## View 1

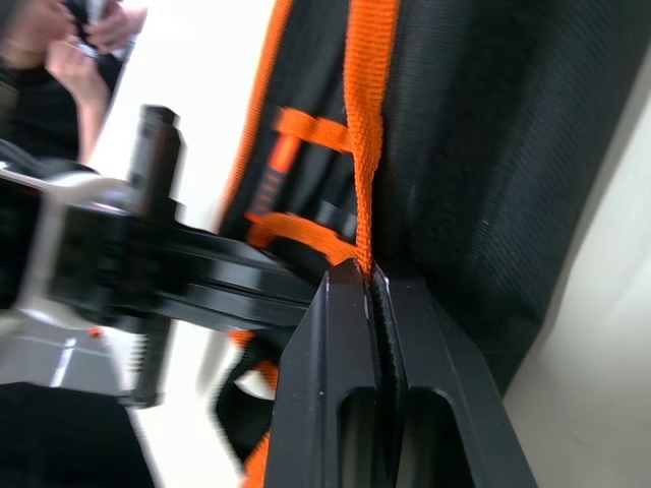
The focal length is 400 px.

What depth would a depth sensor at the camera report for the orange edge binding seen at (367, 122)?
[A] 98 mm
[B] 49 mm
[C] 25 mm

[A]

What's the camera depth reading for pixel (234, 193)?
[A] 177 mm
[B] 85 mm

[A]

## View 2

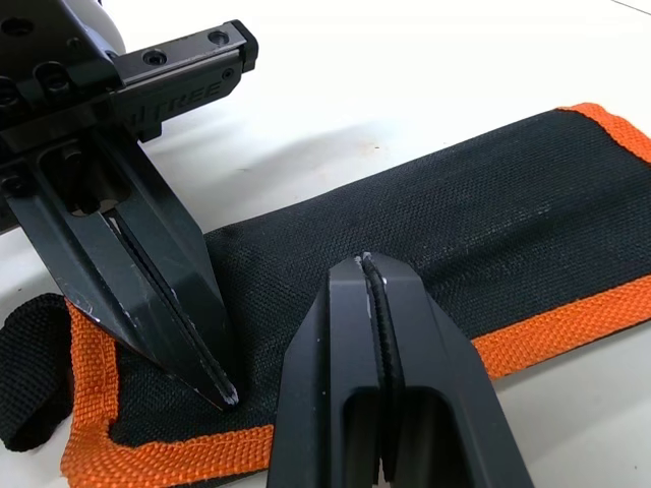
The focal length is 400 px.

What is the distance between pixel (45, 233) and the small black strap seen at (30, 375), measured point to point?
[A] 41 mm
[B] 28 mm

[A]

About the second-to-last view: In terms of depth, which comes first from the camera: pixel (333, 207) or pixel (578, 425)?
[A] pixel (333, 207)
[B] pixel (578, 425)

[B]

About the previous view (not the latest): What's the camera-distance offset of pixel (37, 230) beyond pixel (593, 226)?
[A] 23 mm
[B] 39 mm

[B]

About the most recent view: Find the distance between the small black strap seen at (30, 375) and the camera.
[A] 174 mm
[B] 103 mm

[B]

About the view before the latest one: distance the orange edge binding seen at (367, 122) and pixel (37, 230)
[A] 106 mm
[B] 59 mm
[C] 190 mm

[A]

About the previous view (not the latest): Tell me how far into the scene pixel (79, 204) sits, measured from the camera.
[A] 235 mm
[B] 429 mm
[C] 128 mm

[C]

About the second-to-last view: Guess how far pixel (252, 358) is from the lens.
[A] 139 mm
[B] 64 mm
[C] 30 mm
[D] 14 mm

[A]

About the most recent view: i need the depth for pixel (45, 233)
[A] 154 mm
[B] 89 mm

[B]

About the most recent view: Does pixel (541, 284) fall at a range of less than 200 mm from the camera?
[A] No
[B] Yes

[B]

